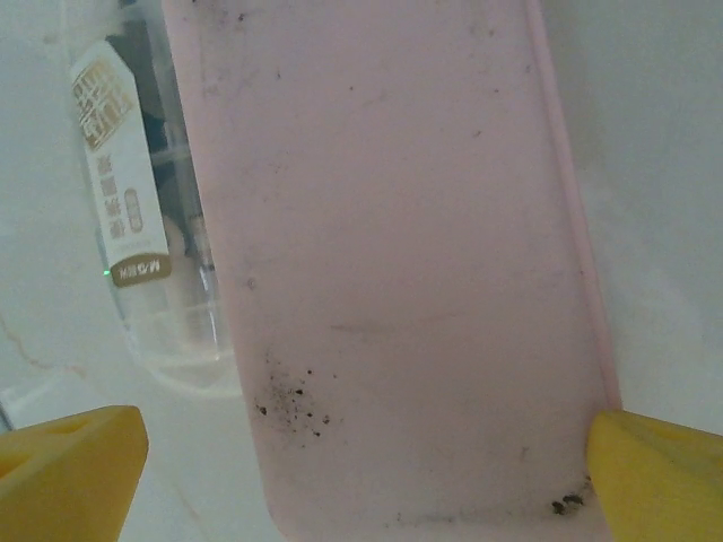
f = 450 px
Query: The flat pink pencil case @ (395, 248) or the spot at (557, 70), which one's closer? Tell me briefly.
Result: The flat pink pencil case @ (395, 248) is nearer the lens.
Query: How much farther away does the spot at (297, 290) sit than the spot at (85, 451)? Tell me briefly.
Result: by 22 millimetres
Query: Tell me how far into the scene the spot at (425, 439) sits, measured from the camera. Tell me briefly.
Result: Around 96 millimetres.
Query: Straight-line distance, the spot at (409, 350) to the flat pink pencil case @ (395, 248)? Tell me briefly.
Result: The distance is about 22 millimetres.
Query: what depth is the spot at (629, 505) at
Tell me briefly.
Result: I'd say 81 millimetres.
Query: How far from the camera would you say the spot at (497, 414) is? Tell me briefly.
Result: Looks like 94 millimetres.
